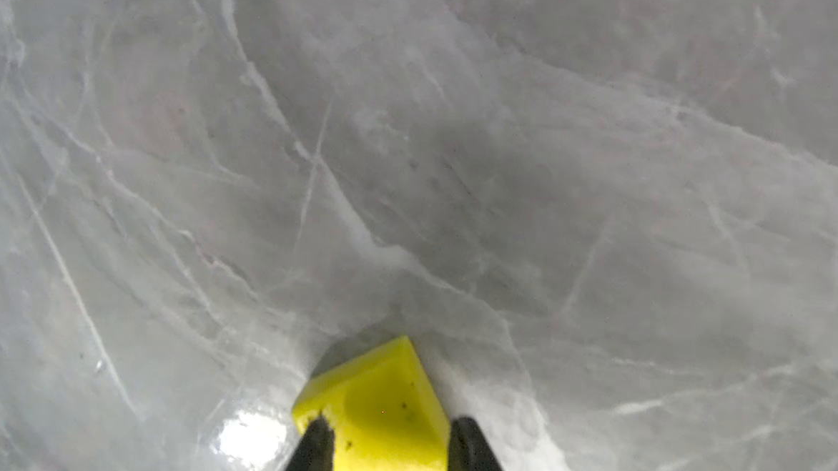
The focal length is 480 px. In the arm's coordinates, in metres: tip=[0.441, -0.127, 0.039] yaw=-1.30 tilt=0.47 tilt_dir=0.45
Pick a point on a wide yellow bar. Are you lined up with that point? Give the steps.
Wide yellow bar: pixel (375, 399)
Going straight down, the gripper lands at: (403, 418)
Offset right in the picture ≈ -0.006 m
Offset up in the picture ≈ 0.004 m
Picture right, in the arm's axes = (cos(yaw), sin(yaw)) = (cos(-1.30), sin(-1.30)) = (0.267, -0.964)
Picture up, in the arm's axes = (-sin(yaw), cos(yaw)) = (0.964, 0.267)
Move = offset right * picture right + offset up * picture up = -0.006 * (0.267, -0.964) + 0.004 * (0.964, 0.267) = (0.002, 0.007) m
Target = tip + move = (0.441, -0.127) + (0.002, 0.007) = (0.443, -0.120) m
Length of the move = sqrt(0.002^2 + 0.007^2) = 0.007 m
Lined up (within 0.02 m)? 0.007 < 0.02, so yes
